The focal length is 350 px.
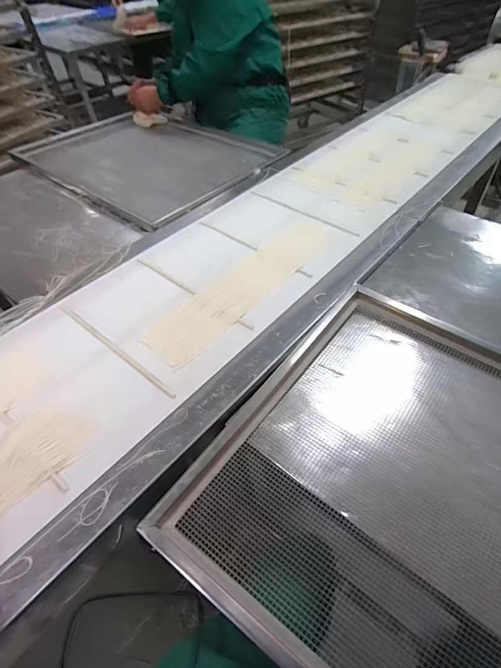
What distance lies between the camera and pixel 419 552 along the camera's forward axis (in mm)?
437

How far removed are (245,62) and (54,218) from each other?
0.92m

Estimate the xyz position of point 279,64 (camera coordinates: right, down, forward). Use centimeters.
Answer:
(12.3, -103.6, 145.2)

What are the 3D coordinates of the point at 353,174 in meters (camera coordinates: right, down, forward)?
(0.323, -0.482, 1.101)

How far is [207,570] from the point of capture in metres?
0.45

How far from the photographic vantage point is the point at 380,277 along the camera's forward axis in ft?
2.67

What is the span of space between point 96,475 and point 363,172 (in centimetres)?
108.4

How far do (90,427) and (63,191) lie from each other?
3.031 ft

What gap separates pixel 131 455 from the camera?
1.783 feet

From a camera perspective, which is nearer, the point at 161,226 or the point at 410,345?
the point at 410,345

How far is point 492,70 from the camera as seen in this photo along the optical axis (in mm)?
1839

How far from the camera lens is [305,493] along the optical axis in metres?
0.50

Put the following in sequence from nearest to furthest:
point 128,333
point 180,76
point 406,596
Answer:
point 406,596 < point 128,333 < point 180,76

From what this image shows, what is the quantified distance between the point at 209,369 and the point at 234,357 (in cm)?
5.1

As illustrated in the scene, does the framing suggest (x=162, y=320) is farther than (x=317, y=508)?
Yes

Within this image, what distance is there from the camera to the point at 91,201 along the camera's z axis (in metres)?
1.14

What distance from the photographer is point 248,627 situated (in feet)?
1.33

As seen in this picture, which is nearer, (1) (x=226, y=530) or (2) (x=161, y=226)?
(1) (x=226, y=530)

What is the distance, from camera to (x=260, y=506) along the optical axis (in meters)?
0.50

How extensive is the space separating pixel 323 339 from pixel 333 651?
1.538ft

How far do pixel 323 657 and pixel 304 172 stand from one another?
116.4 cm

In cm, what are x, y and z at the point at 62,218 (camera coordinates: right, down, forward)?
(-52.9, -32.1, 108.8)

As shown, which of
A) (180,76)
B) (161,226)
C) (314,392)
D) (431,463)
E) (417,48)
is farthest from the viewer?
(417,48)
